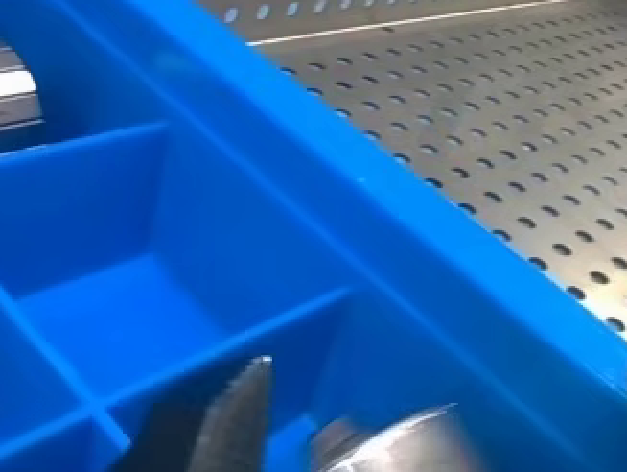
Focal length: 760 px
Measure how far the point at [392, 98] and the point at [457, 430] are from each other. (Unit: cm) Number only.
18.3
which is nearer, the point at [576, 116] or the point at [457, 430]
point at [457, 430]
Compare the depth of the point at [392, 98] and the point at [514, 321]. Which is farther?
point at [392, 98]
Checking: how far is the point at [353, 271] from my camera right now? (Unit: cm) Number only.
13.1
